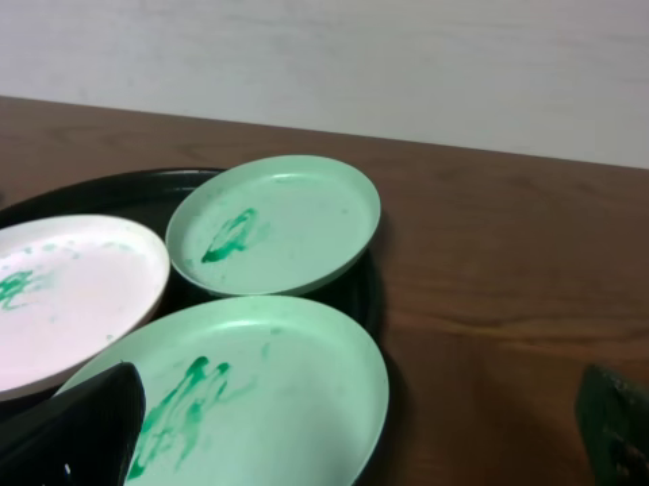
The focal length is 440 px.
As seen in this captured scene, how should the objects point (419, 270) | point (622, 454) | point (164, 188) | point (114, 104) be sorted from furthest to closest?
point (114, 104), point (164, 188), point (419, 270), point (622, 454)

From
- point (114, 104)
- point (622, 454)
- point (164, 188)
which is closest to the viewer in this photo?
point (622, 454)

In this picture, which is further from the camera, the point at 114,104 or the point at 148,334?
the point at 114,104

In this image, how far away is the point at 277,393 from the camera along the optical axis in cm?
26.5

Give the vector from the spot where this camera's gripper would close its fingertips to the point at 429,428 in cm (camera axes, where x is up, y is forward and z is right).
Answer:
(-7.6, 16.1, 5.6)

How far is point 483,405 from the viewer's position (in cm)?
26.7

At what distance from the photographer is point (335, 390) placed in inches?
10.28

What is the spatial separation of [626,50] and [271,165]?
414mm

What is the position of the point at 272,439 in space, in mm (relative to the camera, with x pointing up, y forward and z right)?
(-108, 243, -28)

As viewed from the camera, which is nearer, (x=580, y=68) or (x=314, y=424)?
(x=314, y=424)

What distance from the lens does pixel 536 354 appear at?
0.299 meters

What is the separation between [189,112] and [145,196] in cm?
25.7

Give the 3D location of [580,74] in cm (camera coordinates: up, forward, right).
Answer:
(19.7, 49.0, 30.0)

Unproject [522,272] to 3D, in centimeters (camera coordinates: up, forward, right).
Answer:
(-2.5, 37.1, 17.3)

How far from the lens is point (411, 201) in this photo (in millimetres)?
466

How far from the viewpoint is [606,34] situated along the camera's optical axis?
0.460 metres

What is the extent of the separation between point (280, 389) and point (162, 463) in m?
0.072

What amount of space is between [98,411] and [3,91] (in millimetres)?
866

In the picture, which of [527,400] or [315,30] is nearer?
[527,400]

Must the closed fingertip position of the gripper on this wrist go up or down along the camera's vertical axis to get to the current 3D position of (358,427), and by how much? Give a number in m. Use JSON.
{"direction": "down", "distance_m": 0.068}

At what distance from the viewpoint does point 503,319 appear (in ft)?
1.072

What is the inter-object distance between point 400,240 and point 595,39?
12.92 inches

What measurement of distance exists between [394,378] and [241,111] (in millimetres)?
483

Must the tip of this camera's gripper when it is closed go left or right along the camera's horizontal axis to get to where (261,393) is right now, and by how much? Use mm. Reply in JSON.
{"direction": "left", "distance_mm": 43}

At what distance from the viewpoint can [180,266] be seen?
353 millimetres

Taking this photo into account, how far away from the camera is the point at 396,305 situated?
33.9 cm

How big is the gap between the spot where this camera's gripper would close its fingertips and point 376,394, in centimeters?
15.9
